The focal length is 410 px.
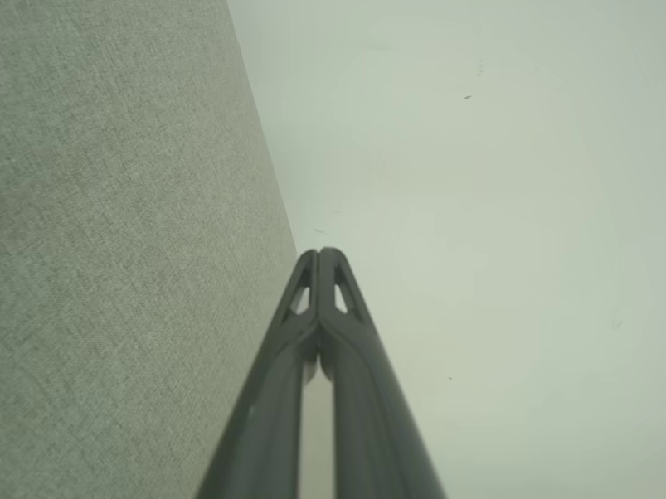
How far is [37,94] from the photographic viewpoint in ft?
0.530

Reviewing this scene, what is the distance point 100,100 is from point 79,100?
0.050ft

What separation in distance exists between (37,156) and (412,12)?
1.299 feet

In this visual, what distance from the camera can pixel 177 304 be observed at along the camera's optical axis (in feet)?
0.778

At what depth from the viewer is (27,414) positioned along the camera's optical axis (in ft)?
0.465

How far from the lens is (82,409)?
0.165 m

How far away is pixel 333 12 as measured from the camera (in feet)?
1.413

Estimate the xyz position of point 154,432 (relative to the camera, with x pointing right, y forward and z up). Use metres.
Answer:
(-0.094, 0.206, -0.097)

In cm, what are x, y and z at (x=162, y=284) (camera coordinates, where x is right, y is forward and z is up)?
(-9.8, 22.5, -2.0)

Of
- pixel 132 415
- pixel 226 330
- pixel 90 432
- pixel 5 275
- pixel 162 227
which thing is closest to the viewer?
pixel 5 275

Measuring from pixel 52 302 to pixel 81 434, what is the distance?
0.058 meters

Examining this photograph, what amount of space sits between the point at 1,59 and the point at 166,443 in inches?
7.75

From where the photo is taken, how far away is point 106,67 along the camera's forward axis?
203mm

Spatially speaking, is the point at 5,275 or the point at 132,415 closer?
the point at 5,275

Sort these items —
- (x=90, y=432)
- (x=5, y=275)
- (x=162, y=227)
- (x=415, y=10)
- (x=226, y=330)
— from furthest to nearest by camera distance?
(x=415, y=10) → (x=226, y=330) → (x=162, y=227) → (x=90, y=432) → (x=5, y=275)

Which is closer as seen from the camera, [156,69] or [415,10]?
[156,69]

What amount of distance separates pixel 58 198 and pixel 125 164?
0.161ft

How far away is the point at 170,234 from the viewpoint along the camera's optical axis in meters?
0.237

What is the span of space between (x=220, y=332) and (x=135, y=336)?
3.16 inches

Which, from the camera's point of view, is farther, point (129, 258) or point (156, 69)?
point (156, 69)

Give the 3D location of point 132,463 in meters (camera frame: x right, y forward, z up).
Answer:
(-0.098, 0.188, -0.105)

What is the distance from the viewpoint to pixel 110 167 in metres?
0.199

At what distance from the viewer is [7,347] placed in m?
0.138
